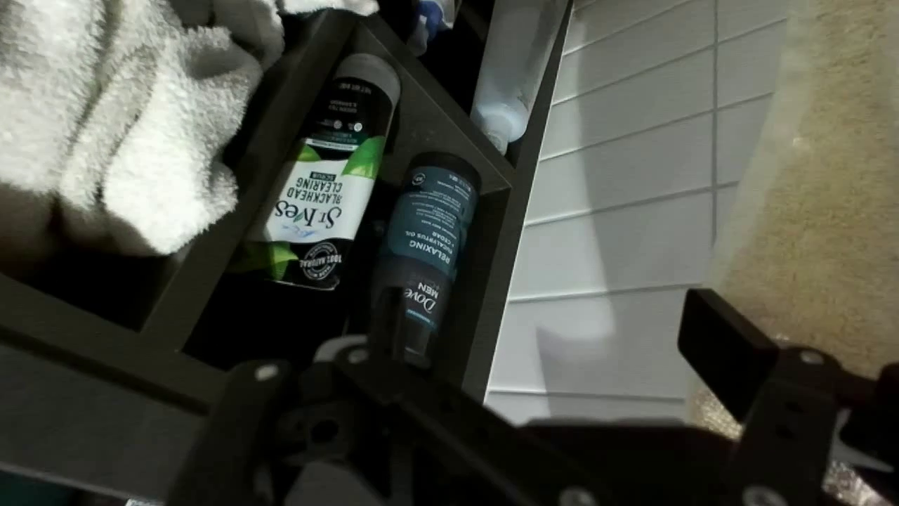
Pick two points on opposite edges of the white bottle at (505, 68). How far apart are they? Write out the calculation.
Actual size ≈ 5.5 cm
Opposite edges: (482, 62), (541, 79)
Apparent size = √((541 - 482)² + (79 - 62)²) = 61 px
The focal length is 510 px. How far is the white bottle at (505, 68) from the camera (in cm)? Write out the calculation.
Depth = focal length · actual size / apparent size = 510 · 5.5 / 61 = 46.0 cm
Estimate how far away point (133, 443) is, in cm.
20.4
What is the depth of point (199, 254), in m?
0.239
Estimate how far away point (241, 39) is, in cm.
31.9
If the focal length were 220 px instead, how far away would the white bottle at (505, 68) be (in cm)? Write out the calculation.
Depth = focal length · actual size / apparent size = 220 · 5.5 / 61 = 19.8 cm
